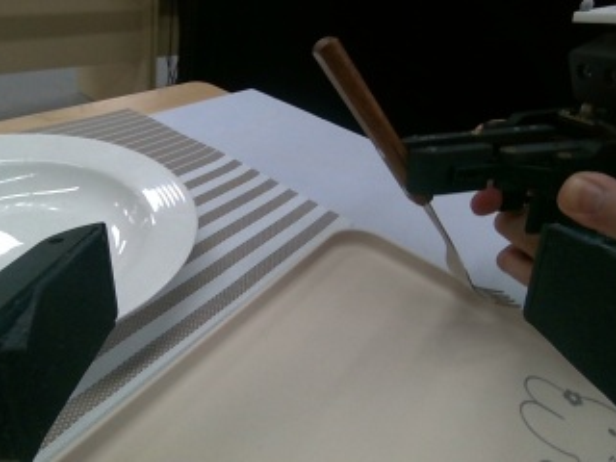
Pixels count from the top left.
Pixel <176, 124> vs pixel <199, 289>: how much deeper into the scene is the first in centimeters?
19.5 centimetres
Pixel <212, 81> vs pixel <320, 366>: how much deeper into the scene is the first in centimeters?
121.4 centimetres
Pixel <99, 189> vs pixel <590, 297>: how much deeper into the scene is the first in centimeters?
21.8 centimetres
What's the length of the vector from pixel <199, 289> to pixel <176, 124> in centimeters?
26.5 centimetres
From pixel <99, 189>, how far is pixel <590, 297> in centimeters?
30.8 centimetres
Depth reading at pixel <164, 33> in centimeters?
172.3 centimetres
